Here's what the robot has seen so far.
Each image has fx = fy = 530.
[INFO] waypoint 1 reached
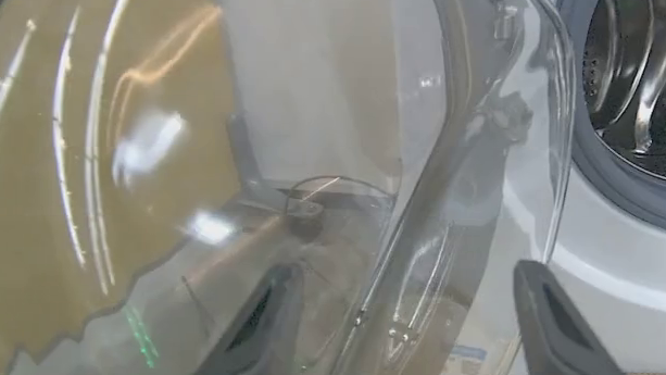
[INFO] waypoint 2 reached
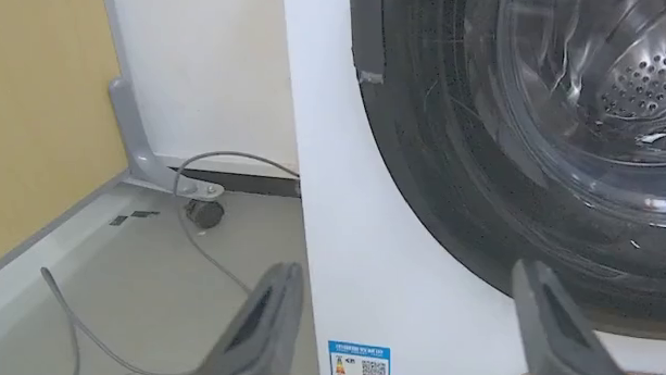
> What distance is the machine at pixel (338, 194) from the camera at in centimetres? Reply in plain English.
The machine at pixel (338, 194) has a depth from the camera of 47.6 cm.
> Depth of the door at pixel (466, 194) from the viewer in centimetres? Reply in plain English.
The camera is separated from the door at pixel (466, 194) by 40.8 cm.
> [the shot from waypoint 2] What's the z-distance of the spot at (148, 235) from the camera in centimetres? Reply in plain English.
Looking through the camera, the spot at (148, 235) is about 108.4 cm away.
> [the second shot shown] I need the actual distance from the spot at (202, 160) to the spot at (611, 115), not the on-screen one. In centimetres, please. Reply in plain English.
The estimated distance from the spot at (611, 115) to the spot at (202, 160) is 91.1 cm.
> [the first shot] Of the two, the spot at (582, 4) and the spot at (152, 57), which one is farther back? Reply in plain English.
Seen from the camera, of the spot at (582, 4) and the spot at (152, 57) the further one is the spot at (582, 4).
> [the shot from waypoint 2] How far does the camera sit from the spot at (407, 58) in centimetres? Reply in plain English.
The distance between the lens and the spot at (407, 58) is 36.8 cm.
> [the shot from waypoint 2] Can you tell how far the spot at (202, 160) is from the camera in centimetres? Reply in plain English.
The estimated depth of the spot at (202, 160) from the camera is 119.0 cm.
